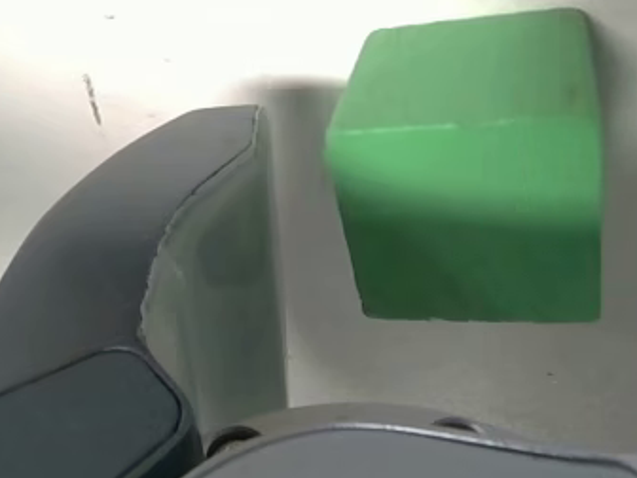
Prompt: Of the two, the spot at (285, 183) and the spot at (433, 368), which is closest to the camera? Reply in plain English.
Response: The spot at (285, 183), I think.

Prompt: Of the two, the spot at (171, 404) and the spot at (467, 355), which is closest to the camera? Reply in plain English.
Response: The spot at (171, 404), I think.

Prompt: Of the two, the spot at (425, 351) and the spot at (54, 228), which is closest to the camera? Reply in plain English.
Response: The spot at (54, 228), I think.

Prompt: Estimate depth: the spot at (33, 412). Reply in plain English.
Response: It's about 7.0 cm away.

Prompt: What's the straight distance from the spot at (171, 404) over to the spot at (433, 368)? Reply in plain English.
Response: About 13.8 cm.

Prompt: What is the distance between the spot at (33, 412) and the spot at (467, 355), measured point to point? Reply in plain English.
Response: About 14.0 cm.

